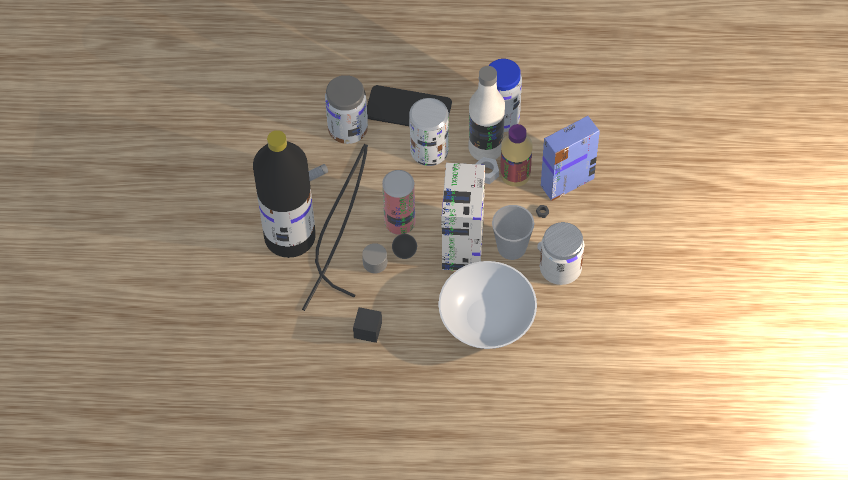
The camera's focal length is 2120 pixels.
How much distance lies between the jar at column 346, row 109 and the cube at column 367, row 324, point to point? A rough figure will do.
=> Around 0.4 meters, point to point.
How much distance lies between the can at column 399, row 202 and the cup at column 512, row 230, point to point? A rough figure will do.
=> Around 0.2 meters, point to point.
How much distance lies between pixel column 322, row 264 and pixel column 454, row 172, point to point? A rough figure will do.
=> Around 0.3 meters, point to point.
How much distance lies between pixel column 416, row 103 and pixel column 759, row 21, point to point? A rough figure will do.
=> Around 0.7 meters, point to point.
How much distance lies between pixel column 492, row 99 and pixel column 458, row 191, point to point? A rough figure will do.
=> Around 0.2 meters, point to point.
Is distance camera to the jar at column 346, row 109 smaller than 9 meters? Write 1 for yes and 0 for no.
=> 1
Depth estimate for the cube at column 367, row 324, please. A rough figure will do.
=> It's roughly 3.5 meters from the lens.
